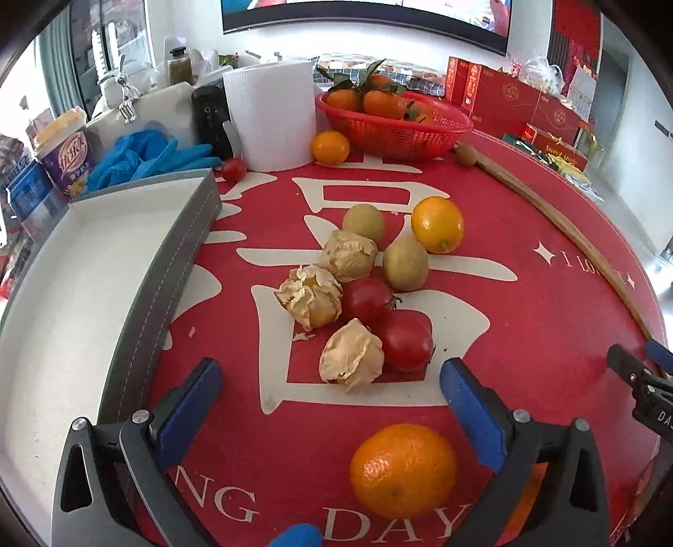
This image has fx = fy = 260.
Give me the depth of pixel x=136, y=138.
17.4 centimetres
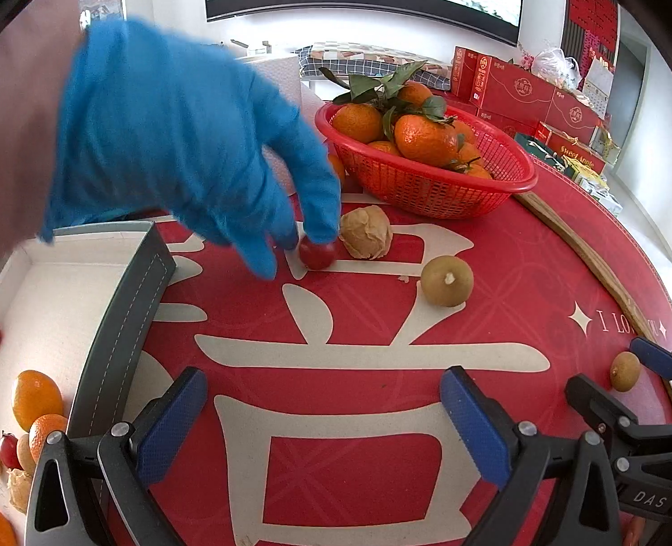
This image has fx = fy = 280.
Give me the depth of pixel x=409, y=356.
11.6 centimetres
